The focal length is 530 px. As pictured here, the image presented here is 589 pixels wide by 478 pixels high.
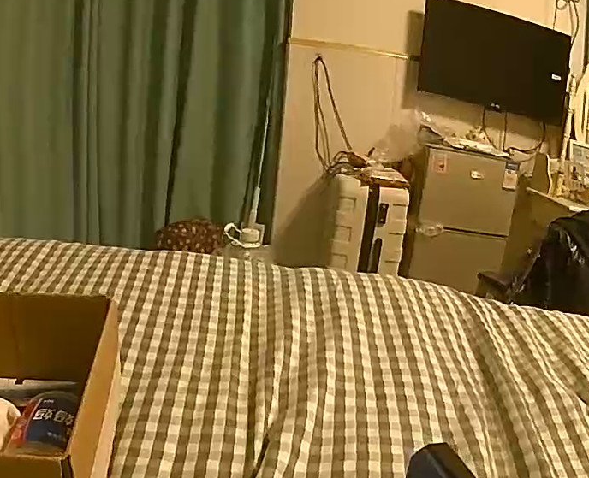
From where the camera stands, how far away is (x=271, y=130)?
89.76 inches

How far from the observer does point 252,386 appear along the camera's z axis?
463mm

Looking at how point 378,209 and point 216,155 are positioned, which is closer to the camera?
point 378,209

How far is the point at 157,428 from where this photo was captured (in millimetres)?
396

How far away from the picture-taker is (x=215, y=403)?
430 millimetres

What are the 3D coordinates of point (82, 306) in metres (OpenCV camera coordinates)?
(-0.161, 0.051, 0.378)

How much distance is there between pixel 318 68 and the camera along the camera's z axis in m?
2.203

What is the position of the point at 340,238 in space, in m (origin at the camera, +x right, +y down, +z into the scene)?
(0.167, -0.004, 1.917)

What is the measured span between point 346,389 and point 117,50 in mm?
2142

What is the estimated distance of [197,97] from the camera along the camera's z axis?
228.2 cm

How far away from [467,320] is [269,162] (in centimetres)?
178.2

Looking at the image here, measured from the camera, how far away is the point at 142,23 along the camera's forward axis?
215.3cm

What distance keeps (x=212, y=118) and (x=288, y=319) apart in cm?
192.7

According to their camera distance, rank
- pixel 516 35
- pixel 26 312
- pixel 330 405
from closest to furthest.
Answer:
pixel 26 312
pixel 330 405
pixel 516 35

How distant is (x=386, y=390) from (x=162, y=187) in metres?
2.052

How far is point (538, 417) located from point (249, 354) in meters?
0.295

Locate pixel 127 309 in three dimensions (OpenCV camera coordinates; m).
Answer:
(-0.181, 0.076, 0.551)

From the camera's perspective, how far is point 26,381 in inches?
14.90

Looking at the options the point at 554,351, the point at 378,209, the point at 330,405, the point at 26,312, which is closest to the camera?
the point at 26,312

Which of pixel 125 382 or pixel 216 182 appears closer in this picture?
pixel 125 382

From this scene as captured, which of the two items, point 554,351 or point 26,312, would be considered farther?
point 554,351

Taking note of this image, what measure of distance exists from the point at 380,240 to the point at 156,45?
4.235 ft

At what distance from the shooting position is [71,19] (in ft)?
6.776
